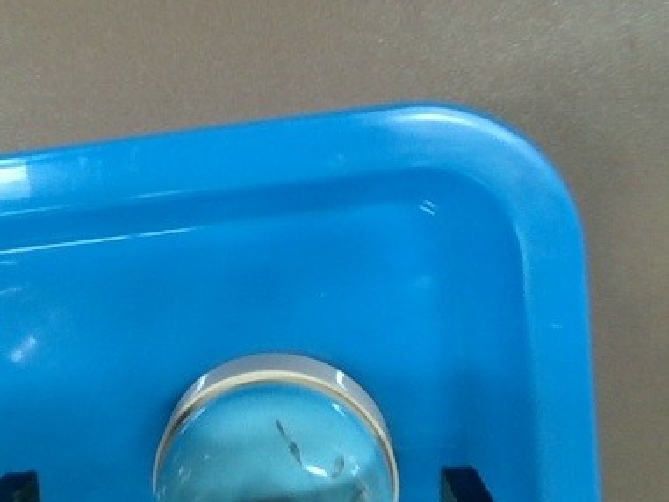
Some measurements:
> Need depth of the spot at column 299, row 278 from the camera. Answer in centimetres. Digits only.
18.1
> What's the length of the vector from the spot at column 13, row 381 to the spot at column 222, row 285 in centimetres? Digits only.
6.5
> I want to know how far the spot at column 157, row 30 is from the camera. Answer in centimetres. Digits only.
17.1
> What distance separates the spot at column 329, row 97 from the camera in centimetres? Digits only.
17.5
